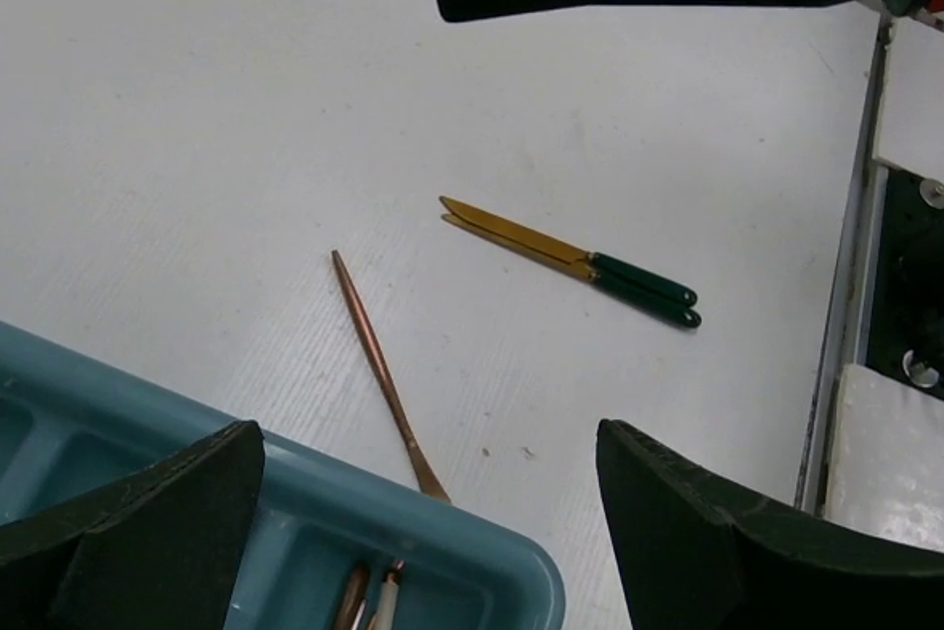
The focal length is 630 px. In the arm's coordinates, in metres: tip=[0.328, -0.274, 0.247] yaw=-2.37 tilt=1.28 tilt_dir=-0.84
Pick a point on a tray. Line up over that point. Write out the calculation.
Tray: at (482, 605)
Where the gripper would land: (387, 523)
Error right in the image ≈ 0.051 m
Error up in the image ≈ -0.034 m
Image right, in the arm's axes = (cos(yaw), sin(yaw)) = (cos(-2.37), sin(-2.37)) = (-0.717, -0.697)
Image up, in the arm's axes = (-sin(yaw), cos(yaw)) = (0.697, -0.717)
Move = error right * image right + error up * image up = 0.051 * (-0.717, -0.697) + (-0.034) * (0.697, -0.717) = (-0.060, -0.011) m
New position = tip + move = (0.328, -0.274) + (-0.060, -0.011) = (0.268, -0.285) m
Length of the move = sqrt((-0.060)^2 + (-0.011)^2) = 0.061 m
Lined up already (within 0.02 m)? 0.061 >= 0.02, so no
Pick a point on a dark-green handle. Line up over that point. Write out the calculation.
Dark-green handle: at (607, 264)
Where the gripper would land: (387, 523)
Error right in the image ≈ 0.153 m
Error up in the image ≈ 0.192 m
Image right, in the arm's axes = (cos(yaw), sin(yaw)) = (cos(-2.37), sin(-2.37)) = (-0.717, -0.697)
Image up, in the arm's axes = (-sin(yaw), cos(yaw)) = (0.697, -0.717)
Move = error right * image right + error up * image up = 0.153 * (-0.717, -0.697) + 0.192 * (0.697, -0.717) = (0.024, -0.244) m
New position = tip + move = (0.328, -0.274) + (0.024, -0.244) = (0.352, -0.518) m
Length of the move = sqrt(0.024^2 + (-0.244)^2) = 0.245 m
Lined up already (within 0.02 m)? 0.245 >= 0.02, so no
